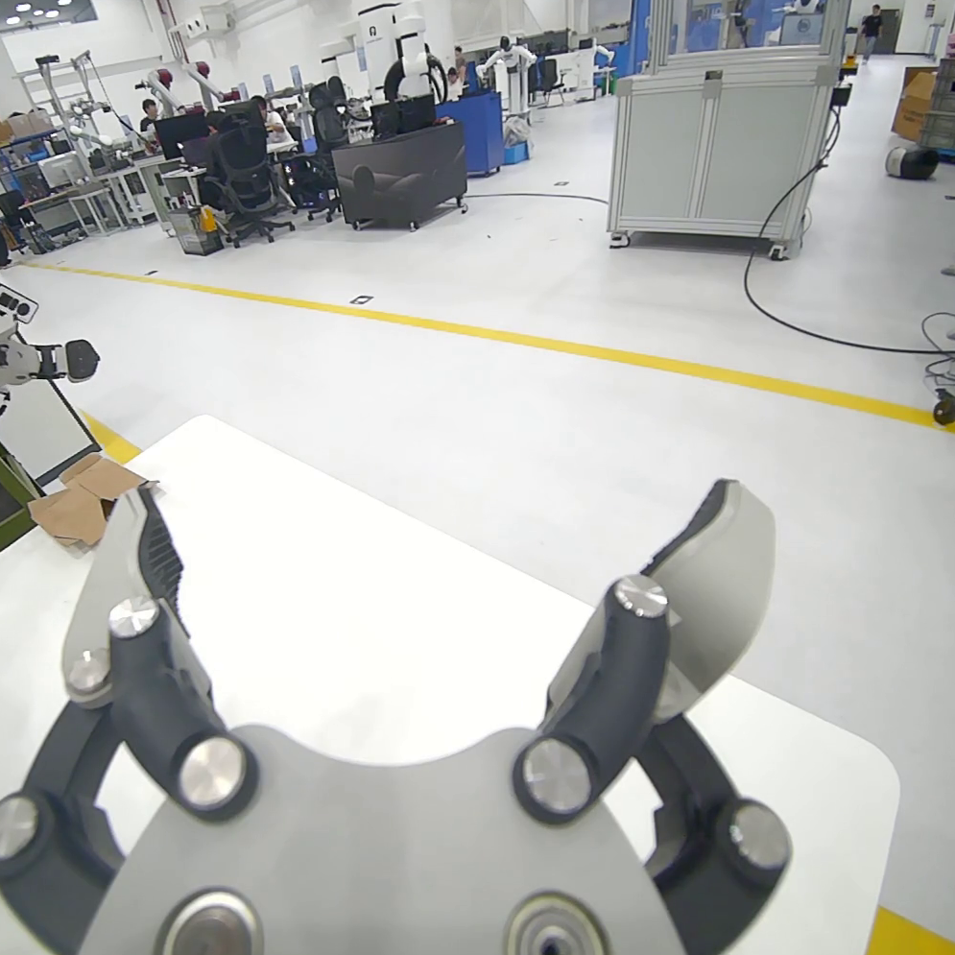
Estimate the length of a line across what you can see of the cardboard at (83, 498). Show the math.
Real size ≈ 14.5 cm
Edges: (52, 536), (114, 463)
Apparent size = √((114 - 52)² + (536 - 463)²) = 96 px
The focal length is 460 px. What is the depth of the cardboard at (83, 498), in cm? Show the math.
Distance = focal length × real size / apparent size = 460 × 14.5 / 96 = 69.5 cm
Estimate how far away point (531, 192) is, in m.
4.041
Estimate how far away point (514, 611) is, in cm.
47.3
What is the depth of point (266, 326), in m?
2.562
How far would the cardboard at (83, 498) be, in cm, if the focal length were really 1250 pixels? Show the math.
Distance = focal length × real size / apparent size = 1250 × 14.5 / 96 = 188.8 cm
